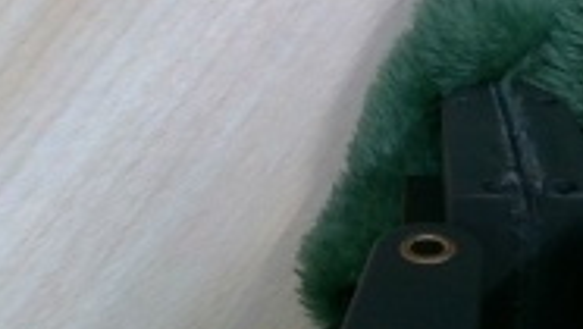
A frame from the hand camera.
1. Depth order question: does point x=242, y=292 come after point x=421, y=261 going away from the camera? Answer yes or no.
Yes.
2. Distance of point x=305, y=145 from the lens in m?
Roughly 0.114 m.
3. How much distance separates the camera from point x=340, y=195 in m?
I'd say 0.094 m.
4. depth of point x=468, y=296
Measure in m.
About 0.061 m.
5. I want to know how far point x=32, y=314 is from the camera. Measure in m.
0.112 m from the camera.
